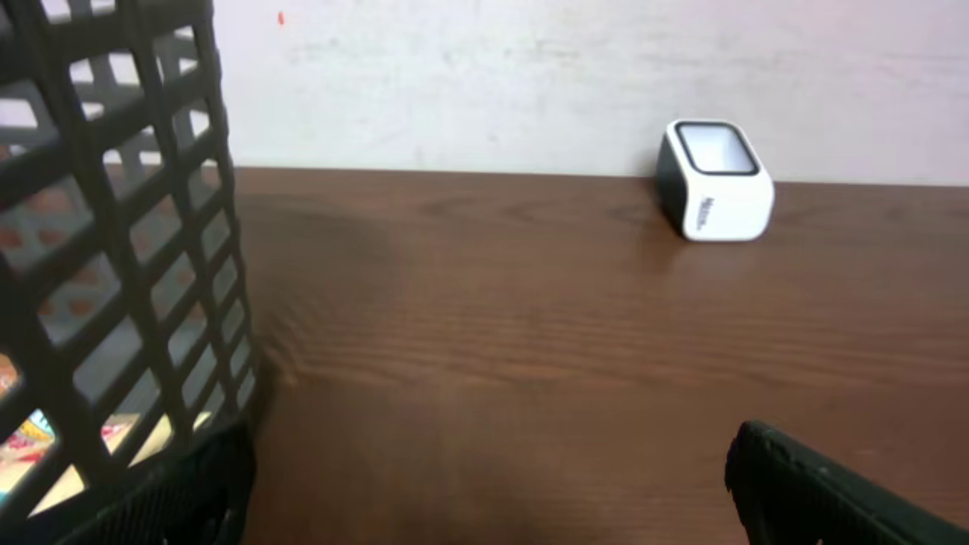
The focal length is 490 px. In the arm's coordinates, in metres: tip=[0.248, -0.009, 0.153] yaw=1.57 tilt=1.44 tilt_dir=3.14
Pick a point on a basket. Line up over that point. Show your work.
Basket: pixel (137, 227)
Spot straight below the gripper: below the picture
Offset right in the picture ≈ -0.112 m
Offset up in the picture ≈ 0.077 m
Picture right, in the arm's axes = (cos(yaw), sin(yaw)) = (cos(1.57), sin(1.57)) = (0.001, 1.000)
Picture up, in the arm's axes = (-sin(yaw), cos(yaw)) = (-1.000, 0.001)
Move = offset right × picture right + offset up × picture up = -0.112 × (0.001, 1.000) + 0.077 × (-1.000, 0.001) = (-0.077, -0.112) m
Goal = tip + move = (0.248, -0.009) + (-0.077, -0.112) = (0.171, -0.121) m
Distance to move = √((-0.077)² + (-0.112)²) = 0.136 m
Lined up to begin with (within 0.02 m)? 0.136 ≥ 0.02, so no
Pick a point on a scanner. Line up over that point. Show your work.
Scanner: pixel (713, 180)
Spot straight below the gripper: below the picture
Offset right in the picture ≈ 0.216 m
Offset up in the picture ≈ 0.371 m
Picture right, in the arm's axes = (cos(yaw), sin(yaw)) = (cos(1.57), sin(1.57)) = (0.001, 1.000)
Picture up, in the arm's axes = (-sin(yaw), cos(yaw)) = (-1.000, 0.001)
Move = offset right × picture right + offset up × picture up = 0.216 × (0.001, 1.000) + 0.371 × (-1.000, 0.001) = (-0.371, 0.216) m
Goal = tip + move = (0.248, -0.009) + (-0.371, 0.216) = (-0.123, 0.207) m
Distance to move = √((-0.371)² + 0.216²) = 0.429 m
Lined up to begin with (within 0.02 m)? 0.429 ≥ 0.02, so no
